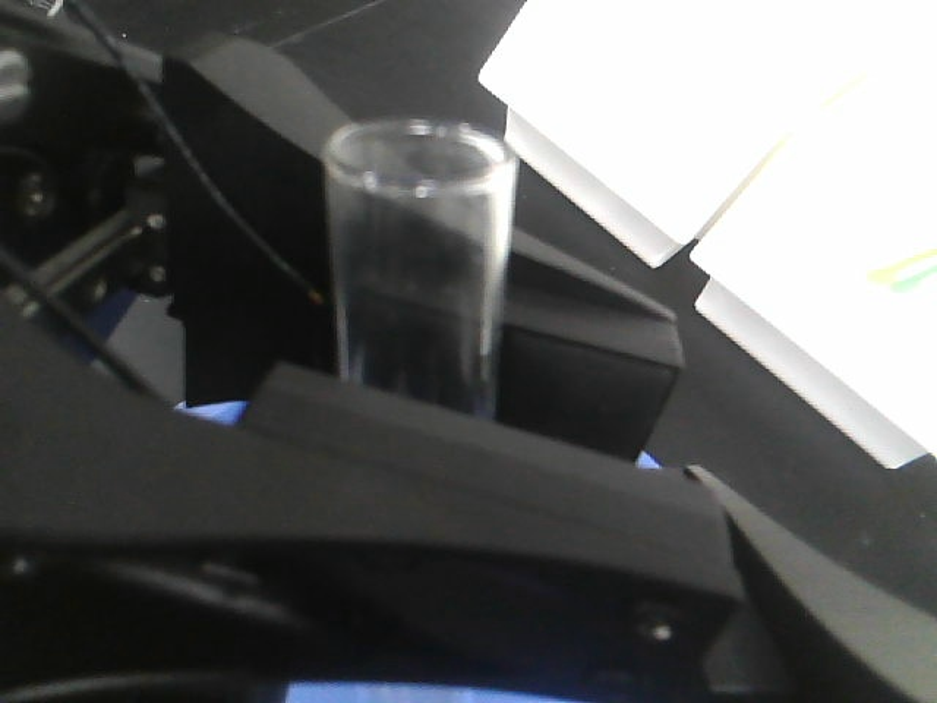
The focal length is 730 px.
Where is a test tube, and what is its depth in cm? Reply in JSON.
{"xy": [420, 264], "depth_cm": 9.5}
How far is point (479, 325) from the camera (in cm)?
9.8
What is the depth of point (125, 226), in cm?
12.0
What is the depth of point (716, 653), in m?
0.078
